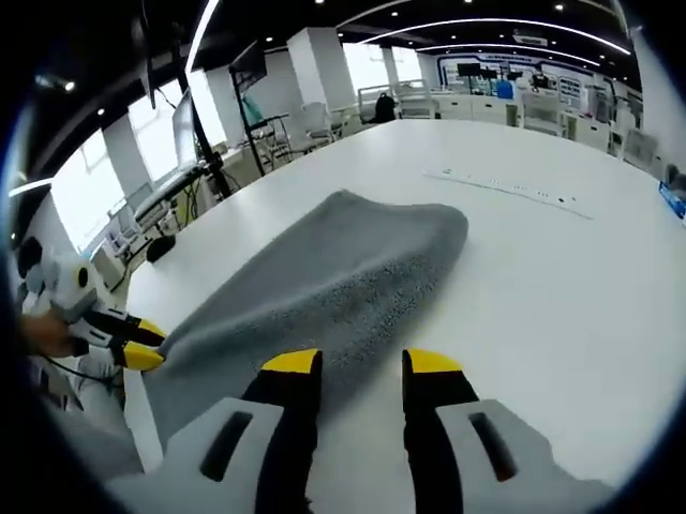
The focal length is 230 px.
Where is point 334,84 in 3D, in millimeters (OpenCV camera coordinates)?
(-378, -3187, 3444)

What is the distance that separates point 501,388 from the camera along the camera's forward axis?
100 millimetres

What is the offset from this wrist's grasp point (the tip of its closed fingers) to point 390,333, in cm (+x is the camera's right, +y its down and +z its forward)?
(1.4, 0.2, 2.1)

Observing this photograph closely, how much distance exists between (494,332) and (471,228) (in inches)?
5.01

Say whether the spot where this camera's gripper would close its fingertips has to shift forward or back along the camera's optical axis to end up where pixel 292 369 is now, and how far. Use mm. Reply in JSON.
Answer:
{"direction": "back", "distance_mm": 42}

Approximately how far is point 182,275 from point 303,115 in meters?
3.527

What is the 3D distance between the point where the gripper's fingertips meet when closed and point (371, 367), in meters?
0.022

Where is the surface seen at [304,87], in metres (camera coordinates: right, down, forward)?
(-0.991, -3.264, 3.560)

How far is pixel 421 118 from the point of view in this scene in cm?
232.6

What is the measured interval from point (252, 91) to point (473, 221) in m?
5.105

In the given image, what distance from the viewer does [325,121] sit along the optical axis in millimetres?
2906

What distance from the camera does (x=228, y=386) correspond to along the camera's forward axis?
0.125 meters

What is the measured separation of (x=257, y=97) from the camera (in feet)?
11.735

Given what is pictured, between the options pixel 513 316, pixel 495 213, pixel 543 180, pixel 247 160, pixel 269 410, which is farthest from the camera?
pixel 247 160

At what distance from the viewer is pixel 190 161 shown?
0.528 meters

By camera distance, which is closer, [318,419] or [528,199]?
[318,419]

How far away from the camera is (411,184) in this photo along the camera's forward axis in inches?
13.17

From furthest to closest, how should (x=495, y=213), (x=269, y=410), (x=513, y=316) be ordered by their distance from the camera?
(x=495, y=213)
(x=513, y=316)
(x=269, y=410)

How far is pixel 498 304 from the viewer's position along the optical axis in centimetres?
14.6

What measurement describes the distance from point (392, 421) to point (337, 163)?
0.519 meters

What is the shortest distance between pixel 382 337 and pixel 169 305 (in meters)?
0.300

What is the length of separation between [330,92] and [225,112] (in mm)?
2172

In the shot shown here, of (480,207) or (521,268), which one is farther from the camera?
(480,207)

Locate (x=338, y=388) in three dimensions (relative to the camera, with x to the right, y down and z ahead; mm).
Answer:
(-11, 88, 126)

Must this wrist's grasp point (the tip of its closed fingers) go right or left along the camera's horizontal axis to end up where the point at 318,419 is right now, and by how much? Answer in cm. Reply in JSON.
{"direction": "left", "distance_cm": 3.4}

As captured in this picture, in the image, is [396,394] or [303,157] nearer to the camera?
[396,394]

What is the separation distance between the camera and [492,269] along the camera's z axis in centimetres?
17.4
